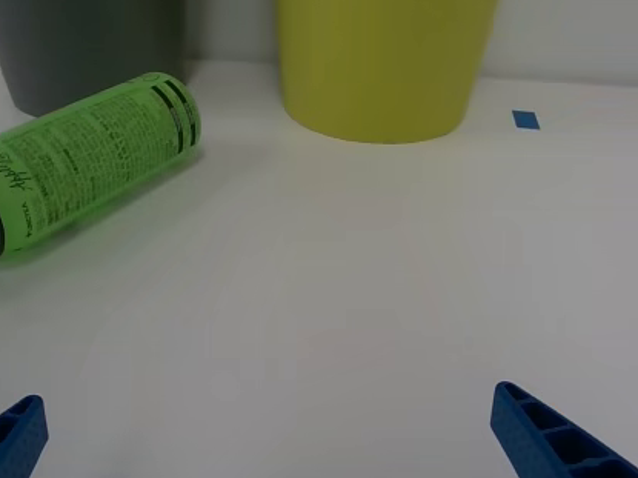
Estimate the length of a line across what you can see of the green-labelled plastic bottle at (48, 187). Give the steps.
Real size ≈ 6.2 cm
Edge pixels: (22, 125), (66, 229)
Size in pixels = √((66 - 22)² + (229 - 125)²) = 113 px
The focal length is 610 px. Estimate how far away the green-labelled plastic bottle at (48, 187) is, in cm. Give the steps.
Distance = focal length · real size / size in pixels = 610 · 6.2 / 113 = 33.5 cm
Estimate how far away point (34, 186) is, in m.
0.318
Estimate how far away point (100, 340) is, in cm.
29.0
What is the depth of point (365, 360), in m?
0.281
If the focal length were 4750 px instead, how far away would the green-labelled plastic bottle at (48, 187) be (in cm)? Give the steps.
Distance = focal length · real size / size in pixels = 4750 · 6.2 / 113 = 260.6 cm
